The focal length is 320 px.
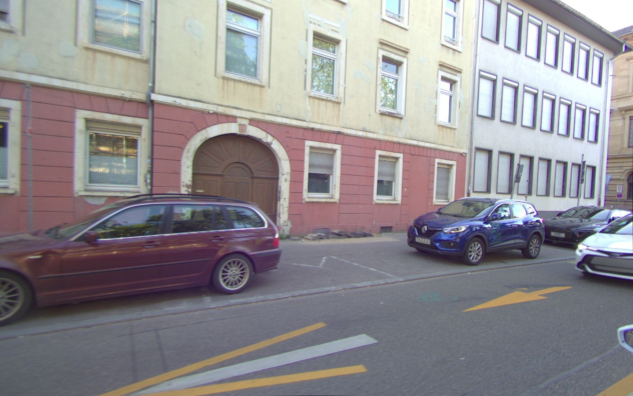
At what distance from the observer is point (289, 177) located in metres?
10.2

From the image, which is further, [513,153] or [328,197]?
[513,153]

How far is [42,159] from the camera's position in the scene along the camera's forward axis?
23.4 ft

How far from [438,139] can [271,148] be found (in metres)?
7.79

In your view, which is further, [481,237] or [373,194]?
[373,194]

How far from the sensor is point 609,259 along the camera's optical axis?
254 inches

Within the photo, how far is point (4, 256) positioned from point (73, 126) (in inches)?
192

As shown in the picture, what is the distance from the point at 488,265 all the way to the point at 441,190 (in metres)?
7.04

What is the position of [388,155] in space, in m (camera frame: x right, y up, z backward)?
(2.74, 1.70, -12.72)

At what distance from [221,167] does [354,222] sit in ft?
16.4

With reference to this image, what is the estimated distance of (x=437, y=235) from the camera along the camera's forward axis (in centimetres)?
795

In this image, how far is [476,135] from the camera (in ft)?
50.1

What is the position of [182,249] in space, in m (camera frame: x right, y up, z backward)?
(-1.92, -0.67, -4.59)

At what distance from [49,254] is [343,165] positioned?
28.5ft

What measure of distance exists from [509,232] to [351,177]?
16.8 feet

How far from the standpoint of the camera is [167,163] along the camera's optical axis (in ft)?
27.2

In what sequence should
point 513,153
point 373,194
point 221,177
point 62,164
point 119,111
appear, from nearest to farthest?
point 62,164, point 119,111, point 221,177, point 373,194, point 513,153

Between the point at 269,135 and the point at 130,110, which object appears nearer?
the point at 130,110

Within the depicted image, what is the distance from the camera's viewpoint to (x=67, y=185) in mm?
7382

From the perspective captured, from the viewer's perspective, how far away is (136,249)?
4278 mm

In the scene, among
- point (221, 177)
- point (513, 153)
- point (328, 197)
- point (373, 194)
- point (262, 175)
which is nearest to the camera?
point (221, 177)

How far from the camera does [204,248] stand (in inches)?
188

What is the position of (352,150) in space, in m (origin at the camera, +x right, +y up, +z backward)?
(1.19, 1.68, -11.45)
